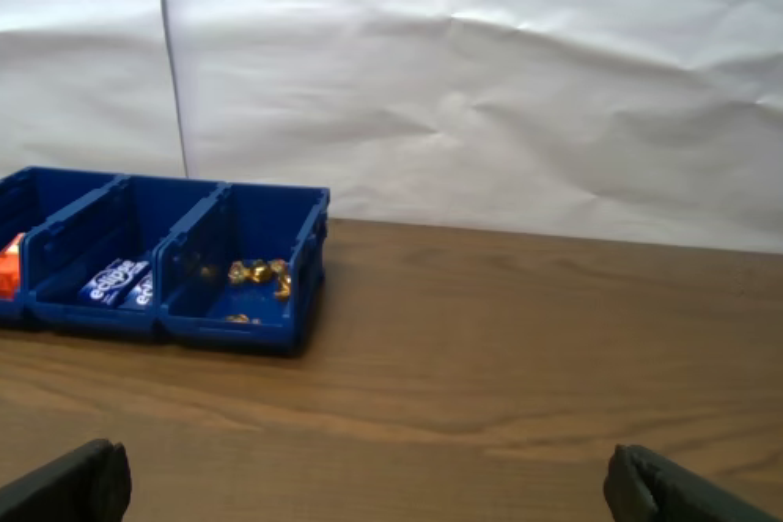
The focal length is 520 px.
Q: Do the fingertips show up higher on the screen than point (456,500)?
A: yes
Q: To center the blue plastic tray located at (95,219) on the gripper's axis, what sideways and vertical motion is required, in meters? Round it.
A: 0.24 meters to the left / 0.08 meters down
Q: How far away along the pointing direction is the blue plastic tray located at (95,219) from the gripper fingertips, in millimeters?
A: 331 millimeters
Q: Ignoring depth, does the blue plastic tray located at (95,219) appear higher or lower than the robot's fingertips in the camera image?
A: higher
